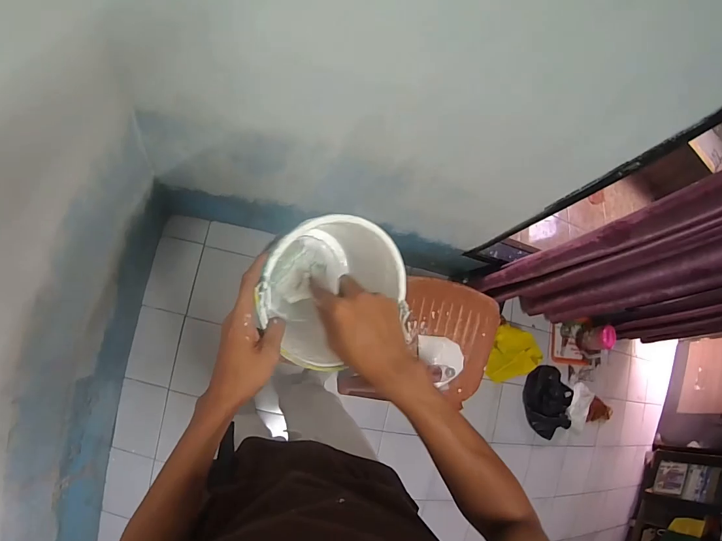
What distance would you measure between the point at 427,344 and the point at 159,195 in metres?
1.021

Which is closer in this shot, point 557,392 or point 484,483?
point 484,483

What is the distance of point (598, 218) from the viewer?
225.1cm

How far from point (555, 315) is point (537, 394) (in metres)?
0.372

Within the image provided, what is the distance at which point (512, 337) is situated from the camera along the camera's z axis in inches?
64.73

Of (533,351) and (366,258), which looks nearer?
(366,258)

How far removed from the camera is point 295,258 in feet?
1.707

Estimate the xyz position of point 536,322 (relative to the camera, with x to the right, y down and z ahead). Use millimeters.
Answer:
(890, 246, 1871)

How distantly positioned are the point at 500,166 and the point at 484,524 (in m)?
0.774

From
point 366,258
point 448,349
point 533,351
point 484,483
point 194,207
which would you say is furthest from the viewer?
point 533,351

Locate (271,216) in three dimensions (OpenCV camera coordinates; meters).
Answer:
(-0.329, -0.202, 1.460)

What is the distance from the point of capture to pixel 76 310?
2.441 ft

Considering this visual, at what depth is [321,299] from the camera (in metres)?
0.456

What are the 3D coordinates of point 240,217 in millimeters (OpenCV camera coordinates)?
(-453, -203, 1469)

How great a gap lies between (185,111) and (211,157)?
0.219 meters

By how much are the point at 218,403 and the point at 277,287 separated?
0.178 meters

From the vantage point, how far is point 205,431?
36.2 cm

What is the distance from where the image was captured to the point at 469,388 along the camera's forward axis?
49.56 inches

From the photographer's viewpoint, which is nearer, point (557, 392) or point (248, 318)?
point (248, 318)

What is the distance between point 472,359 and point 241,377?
3.458ft

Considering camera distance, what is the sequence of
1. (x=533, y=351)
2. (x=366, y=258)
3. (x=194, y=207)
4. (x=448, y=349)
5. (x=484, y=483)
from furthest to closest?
(x=533, y=351)
(x=194, y=207)
(x=448, y=349)
(x=366, y=258)
(x=484, y=483)

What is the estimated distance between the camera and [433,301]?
4.196 ft

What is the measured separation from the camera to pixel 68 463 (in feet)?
2.467
